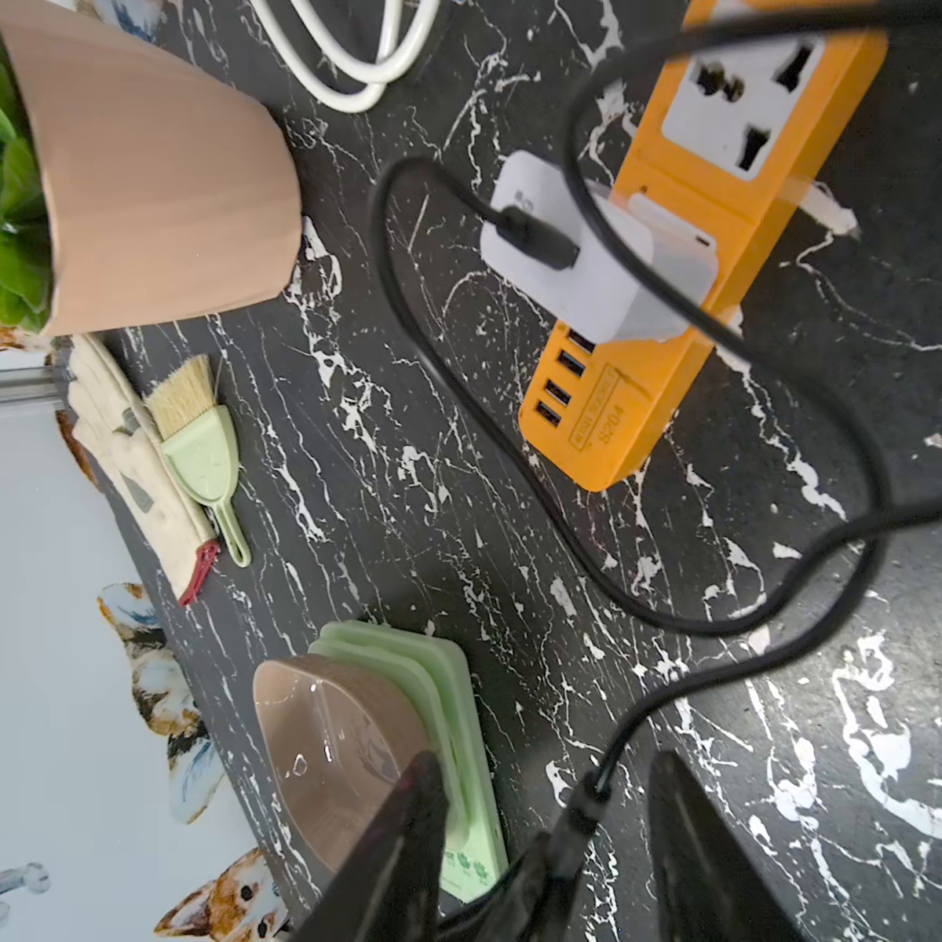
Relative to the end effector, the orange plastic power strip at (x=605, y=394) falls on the right.
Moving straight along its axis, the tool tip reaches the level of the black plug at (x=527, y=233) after 7.8 centimeters.
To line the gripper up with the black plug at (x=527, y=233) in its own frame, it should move 0.7 centimeters to the left and 8.0 centimeters up.
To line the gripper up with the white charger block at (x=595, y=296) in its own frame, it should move 1.0 centimeters to the right and 6.7 centimeters up.
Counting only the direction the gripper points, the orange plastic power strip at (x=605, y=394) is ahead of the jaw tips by 12.7 centimeters.
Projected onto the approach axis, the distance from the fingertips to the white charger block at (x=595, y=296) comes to 7.5 centimeters.
